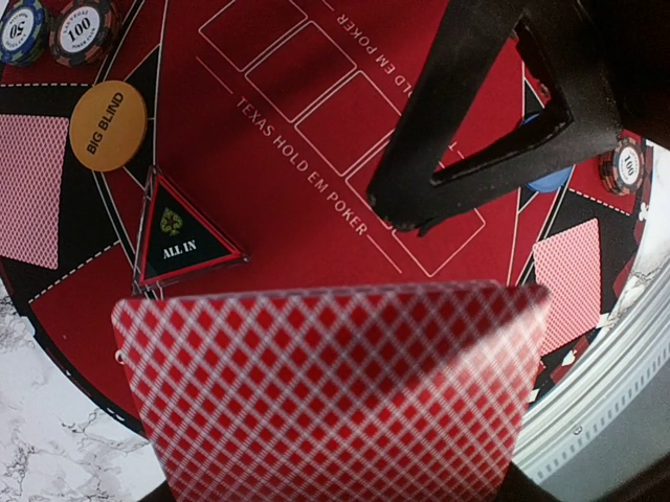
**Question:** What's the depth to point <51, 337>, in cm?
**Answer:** 17.2 cm

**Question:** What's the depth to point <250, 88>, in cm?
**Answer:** 15.8 cm

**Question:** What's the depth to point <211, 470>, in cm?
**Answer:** 4.8 cm

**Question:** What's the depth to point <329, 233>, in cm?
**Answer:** 18.1 cm

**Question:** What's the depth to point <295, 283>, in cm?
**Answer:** 18.6 cm

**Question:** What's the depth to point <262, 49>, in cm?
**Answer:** 15.3 cm

